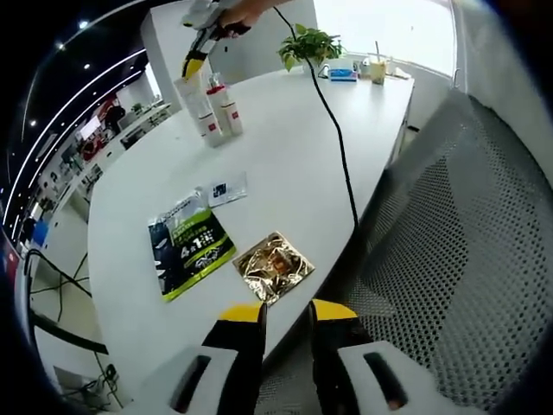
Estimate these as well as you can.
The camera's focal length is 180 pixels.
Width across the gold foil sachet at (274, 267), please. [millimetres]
62 millimetres
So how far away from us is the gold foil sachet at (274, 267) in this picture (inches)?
7.1 inches
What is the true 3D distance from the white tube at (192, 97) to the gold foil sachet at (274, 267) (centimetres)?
37.6 centimetres
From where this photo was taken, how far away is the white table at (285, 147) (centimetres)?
31.7 centimetres
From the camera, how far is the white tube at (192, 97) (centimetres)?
28.8 centimetres
